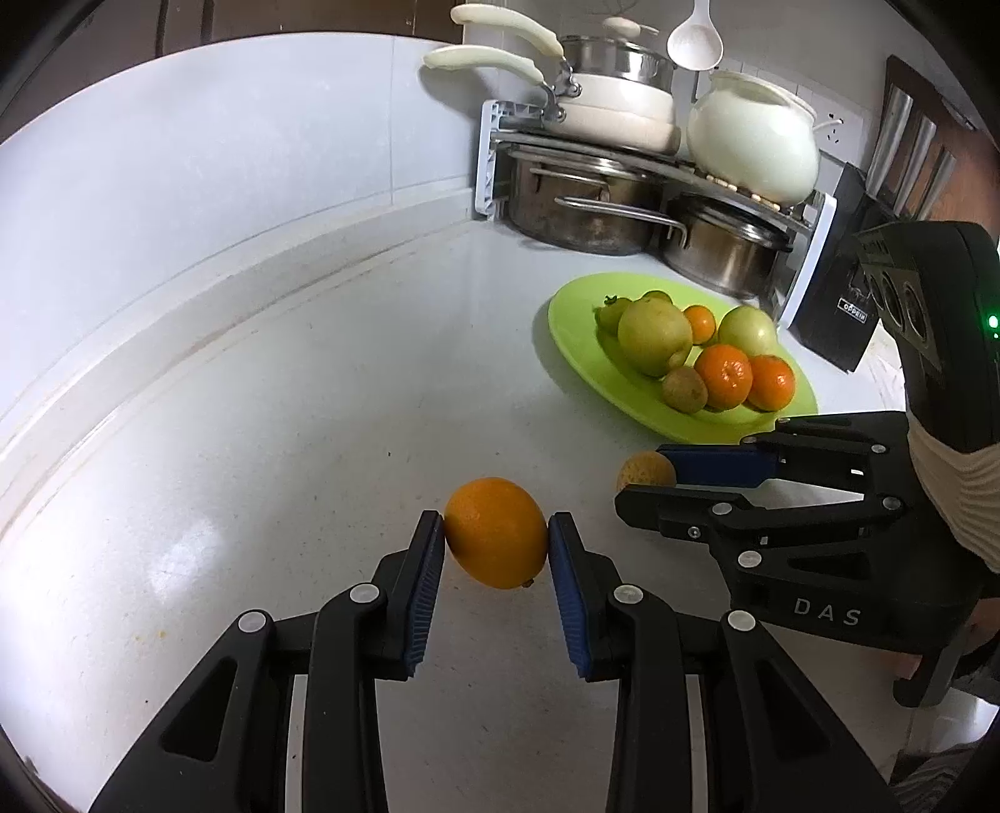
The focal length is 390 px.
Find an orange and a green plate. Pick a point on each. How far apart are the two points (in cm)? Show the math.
Orange: pixel (494, 526), depth ≈ 10.9 cm
Green plate: pixel (588, 348), depth ≈ 23.7 cm
Gap across the image ≈ 9.8 cm
Depth gap = 23.7 − 10.9 = 12.8 cm
Straight-line distance = √(gap across the image² + depth gap²) = √(9.8² + 12.8²) = 16.1 cm
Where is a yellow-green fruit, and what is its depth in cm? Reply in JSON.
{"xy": [654, 331], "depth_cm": 20.9}
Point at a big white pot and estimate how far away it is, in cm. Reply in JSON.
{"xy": [737, 151], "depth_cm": 23.8}
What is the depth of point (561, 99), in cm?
31.2
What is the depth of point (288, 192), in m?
0.252
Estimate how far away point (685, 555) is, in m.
0.155
